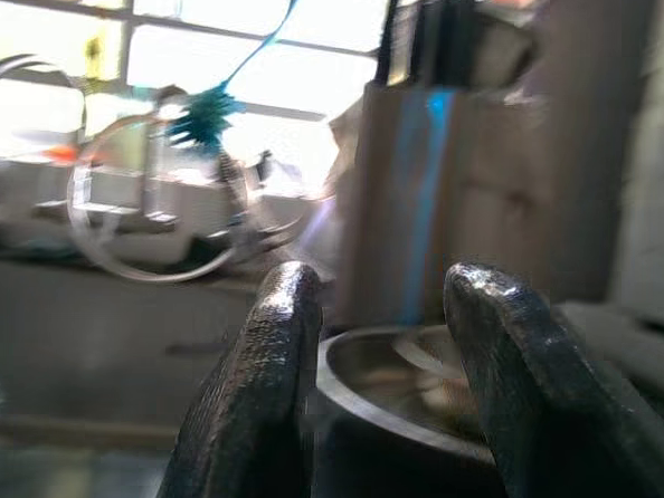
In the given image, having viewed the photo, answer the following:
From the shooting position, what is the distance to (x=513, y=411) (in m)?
0.068

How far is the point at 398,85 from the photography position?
1.311ft

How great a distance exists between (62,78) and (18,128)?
100mm

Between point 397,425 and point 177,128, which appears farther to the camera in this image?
point 177,128

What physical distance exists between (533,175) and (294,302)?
528mm

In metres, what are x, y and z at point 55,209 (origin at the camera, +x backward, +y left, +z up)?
(-0.595, 0.377, 0.054)

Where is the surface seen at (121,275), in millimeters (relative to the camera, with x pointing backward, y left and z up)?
(-575, 276, -34)

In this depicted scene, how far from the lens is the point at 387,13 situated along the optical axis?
417 millimetres

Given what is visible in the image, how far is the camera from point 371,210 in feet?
1.324

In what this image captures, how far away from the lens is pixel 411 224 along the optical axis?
396 mm

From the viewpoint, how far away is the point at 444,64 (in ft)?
1.415

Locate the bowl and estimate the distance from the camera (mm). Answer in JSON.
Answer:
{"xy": [425, 393], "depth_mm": 270}

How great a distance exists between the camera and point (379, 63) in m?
0.432

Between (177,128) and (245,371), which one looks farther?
(177,128)

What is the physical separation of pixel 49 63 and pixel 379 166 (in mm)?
456

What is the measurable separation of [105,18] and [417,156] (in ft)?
1.801

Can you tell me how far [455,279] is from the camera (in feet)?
0.310

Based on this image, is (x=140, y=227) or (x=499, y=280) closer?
(x=499, y=280)
